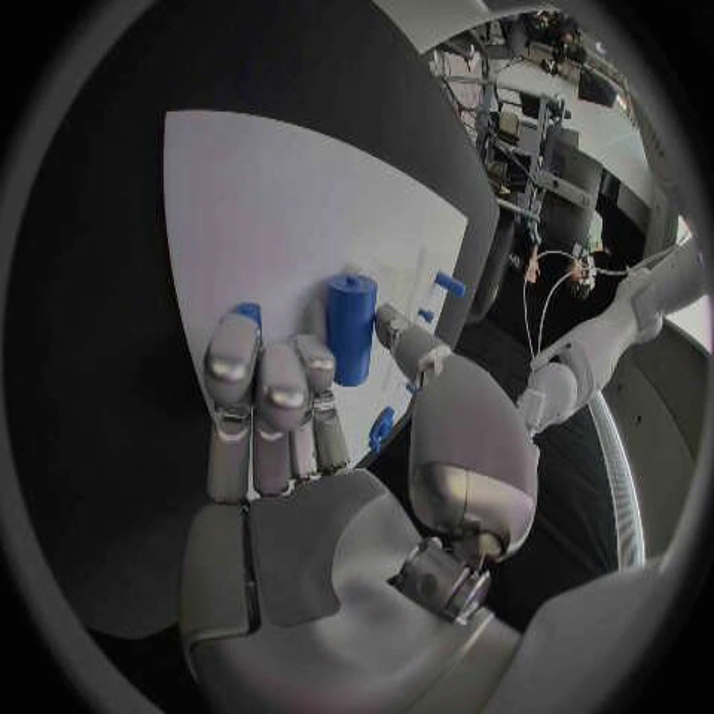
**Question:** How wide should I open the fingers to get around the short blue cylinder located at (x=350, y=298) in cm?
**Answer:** 3.1 centimeters

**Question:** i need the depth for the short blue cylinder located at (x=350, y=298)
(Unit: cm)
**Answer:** 12.1 centimeters

